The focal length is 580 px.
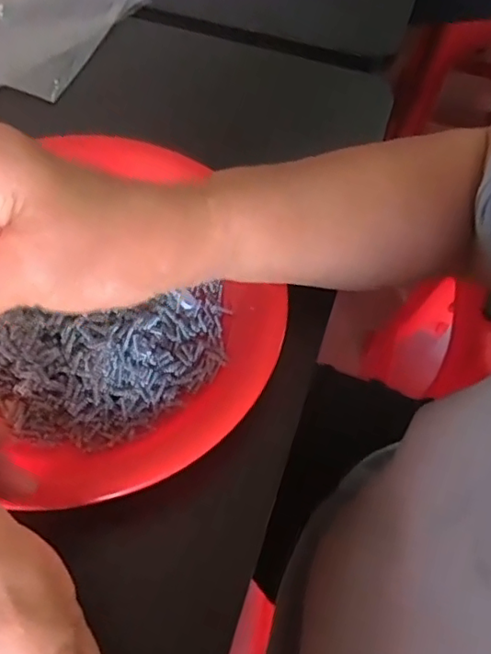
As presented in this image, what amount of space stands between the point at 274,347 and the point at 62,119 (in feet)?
0.818

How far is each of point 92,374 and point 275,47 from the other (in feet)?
1.090

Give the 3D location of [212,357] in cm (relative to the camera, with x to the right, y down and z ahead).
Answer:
(-1.8, 1.5, 31.3)

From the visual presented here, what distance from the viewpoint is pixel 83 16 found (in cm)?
45.4

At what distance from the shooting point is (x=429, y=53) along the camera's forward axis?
4.476 feet

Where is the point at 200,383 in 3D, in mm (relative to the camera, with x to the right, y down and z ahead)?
(-23, 28, 302)

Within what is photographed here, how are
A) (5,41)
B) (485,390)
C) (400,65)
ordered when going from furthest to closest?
(400,65) → (5,41) → (485,390)

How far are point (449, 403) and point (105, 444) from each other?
178 mm

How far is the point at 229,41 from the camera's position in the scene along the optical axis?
47.6 cm

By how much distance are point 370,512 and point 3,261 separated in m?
0.254

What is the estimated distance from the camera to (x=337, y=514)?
40.7 centimetres

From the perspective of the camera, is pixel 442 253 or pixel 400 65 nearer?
pixel 442 253

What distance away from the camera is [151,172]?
0.369m

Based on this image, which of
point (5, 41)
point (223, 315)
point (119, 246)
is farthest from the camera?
point (5, 41)

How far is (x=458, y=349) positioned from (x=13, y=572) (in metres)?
0.728

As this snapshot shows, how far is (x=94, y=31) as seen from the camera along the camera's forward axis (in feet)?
1.463

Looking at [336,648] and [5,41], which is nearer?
[336,648]

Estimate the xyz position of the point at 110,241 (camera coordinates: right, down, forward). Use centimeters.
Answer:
(-4.6, -3.0, 19.4)

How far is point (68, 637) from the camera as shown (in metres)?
0.178

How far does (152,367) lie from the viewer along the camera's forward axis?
0.295m

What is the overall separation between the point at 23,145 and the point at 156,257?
2.30 inches

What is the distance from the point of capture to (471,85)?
153.7 cm

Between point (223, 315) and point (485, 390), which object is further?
point (223, 315)
